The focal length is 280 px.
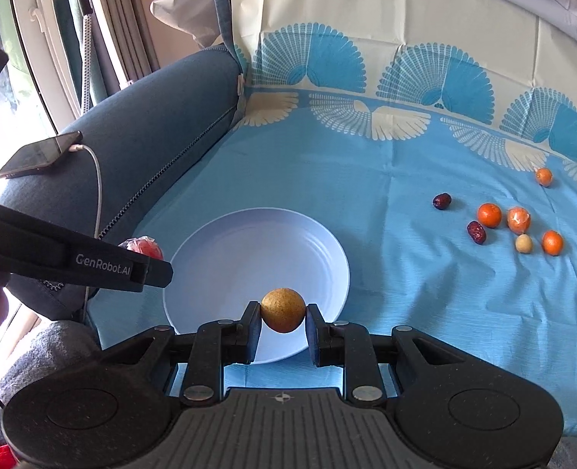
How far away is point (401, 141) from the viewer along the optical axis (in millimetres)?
489

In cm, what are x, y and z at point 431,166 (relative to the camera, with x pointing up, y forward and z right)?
(11.6, 43.2, 24.0)

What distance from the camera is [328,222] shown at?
372 mm

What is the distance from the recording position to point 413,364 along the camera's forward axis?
6.7 cm

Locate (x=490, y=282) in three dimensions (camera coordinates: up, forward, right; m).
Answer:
(-0.055, 0.277, 0.241)

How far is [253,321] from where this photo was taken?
113 millimetres

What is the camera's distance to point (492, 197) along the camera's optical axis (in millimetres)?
371

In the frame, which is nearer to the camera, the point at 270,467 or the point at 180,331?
the point at 270,467

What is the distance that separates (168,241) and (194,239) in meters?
0.05

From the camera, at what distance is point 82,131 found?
1.038 feet

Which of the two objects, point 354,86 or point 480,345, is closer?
point 480,345

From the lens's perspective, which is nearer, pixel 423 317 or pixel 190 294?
pixel 423 317

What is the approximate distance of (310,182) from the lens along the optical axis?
0.43m

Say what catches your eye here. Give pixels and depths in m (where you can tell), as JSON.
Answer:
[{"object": "phone", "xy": [39, 154]}, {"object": "red fruit", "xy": [143, 246]}, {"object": "round tan fruit", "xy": [282, 310], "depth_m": 0.131}]

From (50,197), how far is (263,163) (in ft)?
1.09

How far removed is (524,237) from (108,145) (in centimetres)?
58.9

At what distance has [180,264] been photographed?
31.5cm

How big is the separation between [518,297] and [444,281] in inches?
4.24
